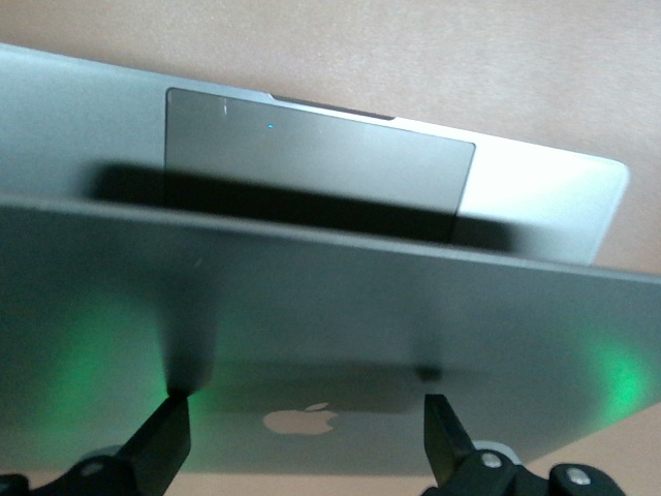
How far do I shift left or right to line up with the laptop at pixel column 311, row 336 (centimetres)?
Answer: right 0.4cm
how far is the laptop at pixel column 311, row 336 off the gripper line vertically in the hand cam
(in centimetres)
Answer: up 4.0cm
